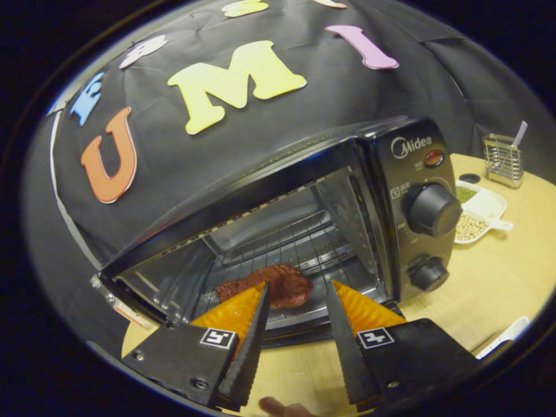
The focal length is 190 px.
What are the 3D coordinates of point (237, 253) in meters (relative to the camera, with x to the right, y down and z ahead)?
(-0.073, 0.092, 0.318)

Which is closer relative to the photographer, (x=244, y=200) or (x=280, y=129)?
(x=244, y=200)

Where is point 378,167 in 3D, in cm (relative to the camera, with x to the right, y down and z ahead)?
(4.9, -2.4, 8.0)

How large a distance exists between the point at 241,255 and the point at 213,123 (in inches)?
15.14

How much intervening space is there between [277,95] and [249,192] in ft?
1.50

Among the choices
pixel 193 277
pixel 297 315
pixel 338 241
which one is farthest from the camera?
pixel 193 277

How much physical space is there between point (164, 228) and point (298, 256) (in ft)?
0.59

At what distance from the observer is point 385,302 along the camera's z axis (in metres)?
0.13

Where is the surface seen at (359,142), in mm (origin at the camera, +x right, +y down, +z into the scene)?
(39, -37, 79)

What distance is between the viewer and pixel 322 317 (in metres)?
0.14

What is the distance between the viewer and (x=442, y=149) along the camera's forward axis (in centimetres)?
7.0

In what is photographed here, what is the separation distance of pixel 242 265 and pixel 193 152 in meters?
0.36

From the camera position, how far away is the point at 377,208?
0.304 ft

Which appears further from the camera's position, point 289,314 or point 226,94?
point 226,94

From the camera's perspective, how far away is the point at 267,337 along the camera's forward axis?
5.87 inches

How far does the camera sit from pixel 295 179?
0.303 feet

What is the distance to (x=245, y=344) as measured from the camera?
64mm

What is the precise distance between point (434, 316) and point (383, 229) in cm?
14.5

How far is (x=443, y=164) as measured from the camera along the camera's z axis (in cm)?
7.3

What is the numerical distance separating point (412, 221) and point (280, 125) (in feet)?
1.43

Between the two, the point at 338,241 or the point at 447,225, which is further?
the point at 338,241

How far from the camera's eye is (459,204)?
0.07m

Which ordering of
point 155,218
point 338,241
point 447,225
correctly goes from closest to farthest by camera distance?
point 447,225 < point 338,241 < point 155,218
